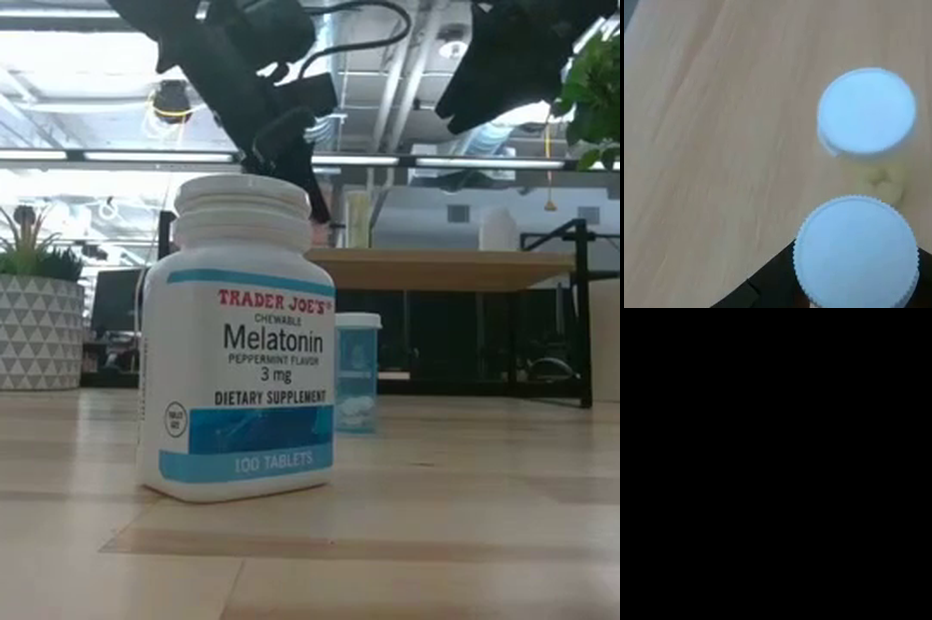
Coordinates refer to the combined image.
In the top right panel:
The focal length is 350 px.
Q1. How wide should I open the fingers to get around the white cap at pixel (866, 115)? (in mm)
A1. 26

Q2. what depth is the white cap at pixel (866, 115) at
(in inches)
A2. 3.6

